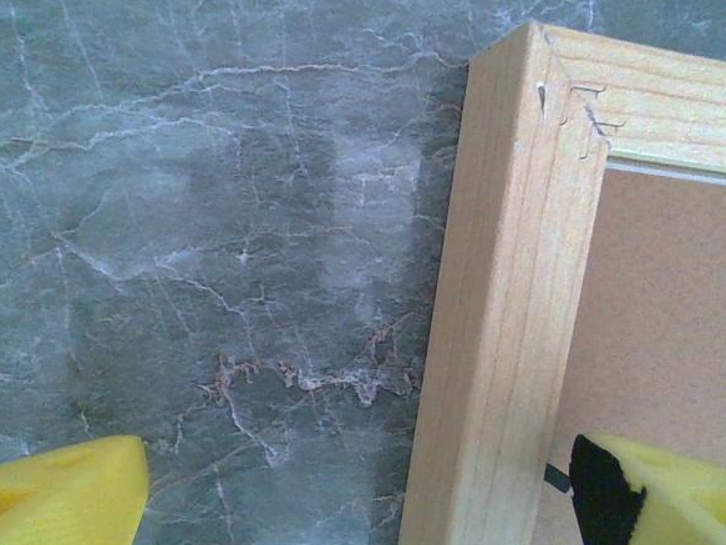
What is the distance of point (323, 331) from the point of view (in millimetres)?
107

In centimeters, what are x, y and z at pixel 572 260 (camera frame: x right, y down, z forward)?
(3.7, -0.2, 8.8)

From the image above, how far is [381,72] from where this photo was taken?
100mm

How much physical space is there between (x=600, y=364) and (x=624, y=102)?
57 mm

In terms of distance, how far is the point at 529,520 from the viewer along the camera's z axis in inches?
3.78

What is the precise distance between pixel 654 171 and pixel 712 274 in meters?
0.031

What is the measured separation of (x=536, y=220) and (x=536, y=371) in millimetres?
27

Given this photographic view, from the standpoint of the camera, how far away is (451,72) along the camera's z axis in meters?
0.103

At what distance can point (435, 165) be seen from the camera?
10.6 cm

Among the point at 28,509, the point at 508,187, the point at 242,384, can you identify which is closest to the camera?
the point at 28,509

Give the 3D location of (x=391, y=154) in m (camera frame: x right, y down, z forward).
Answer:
(0.006, -0.025, 0.103)

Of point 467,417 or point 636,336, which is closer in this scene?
point 467,417

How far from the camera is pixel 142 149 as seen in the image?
0.307 feet

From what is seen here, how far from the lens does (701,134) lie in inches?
3.65

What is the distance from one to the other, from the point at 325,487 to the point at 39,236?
82 millimetres

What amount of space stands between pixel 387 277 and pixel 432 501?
0.047 m

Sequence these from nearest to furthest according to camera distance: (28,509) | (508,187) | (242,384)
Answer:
1. (28,509)
2. (508,187)
3. (242,384)

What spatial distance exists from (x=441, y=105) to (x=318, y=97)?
2.6 centimetres

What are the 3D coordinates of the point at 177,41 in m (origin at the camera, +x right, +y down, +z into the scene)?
(-0.035, -0.044, 0.092)

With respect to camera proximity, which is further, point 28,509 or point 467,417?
point 467,417

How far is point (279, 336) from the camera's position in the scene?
105 mm

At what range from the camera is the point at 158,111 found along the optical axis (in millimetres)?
93

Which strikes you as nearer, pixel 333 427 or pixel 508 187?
pixel 508 187
